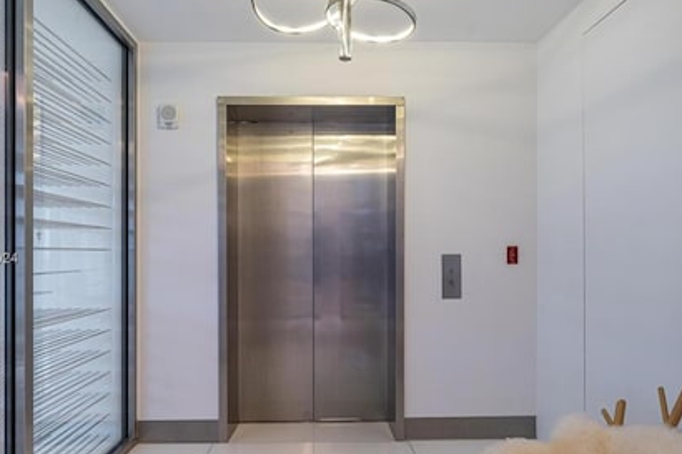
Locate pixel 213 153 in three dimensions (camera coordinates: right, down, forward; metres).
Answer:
(-0.79, -0.45, 3.23)

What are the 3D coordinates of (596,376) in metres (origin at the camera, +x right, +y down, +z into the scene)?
(1.27, 0.75, 2.52)

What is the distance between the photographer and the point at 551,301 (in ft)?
10.0

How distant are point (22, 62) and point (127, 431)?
2.16m

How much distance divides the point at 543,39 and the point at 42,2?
2.71 metres

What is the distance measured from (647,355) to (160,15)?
9.70 ft

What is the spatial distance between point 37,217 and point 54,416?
2.93ft

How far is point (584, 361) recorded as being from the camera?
2642mm

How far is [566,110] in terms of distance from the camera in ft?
9.59

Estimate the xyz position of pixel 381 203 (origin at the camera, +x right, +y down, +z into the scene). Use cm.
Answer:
(28, -15, 359)

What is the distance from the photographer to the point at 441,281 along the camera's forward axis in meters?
3.24

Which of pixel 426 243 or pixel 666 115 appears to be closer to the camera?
pixel 666 115

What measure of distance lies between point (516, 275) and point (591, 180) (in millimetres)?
850

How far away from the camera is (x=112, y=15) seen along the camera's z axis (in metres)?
2.85

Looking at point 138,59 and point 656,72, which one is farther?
point 138,59

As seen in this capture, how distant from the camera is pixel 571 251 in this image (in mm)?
2820

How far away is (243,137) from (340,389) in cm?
189

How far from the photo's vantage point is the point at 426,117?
10.8 ft

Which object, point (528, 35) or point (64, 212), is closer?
point (64, 212)

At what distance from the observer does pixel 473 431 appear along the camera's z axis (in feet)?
10.5

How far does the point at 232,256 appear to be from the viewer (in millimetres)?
3384
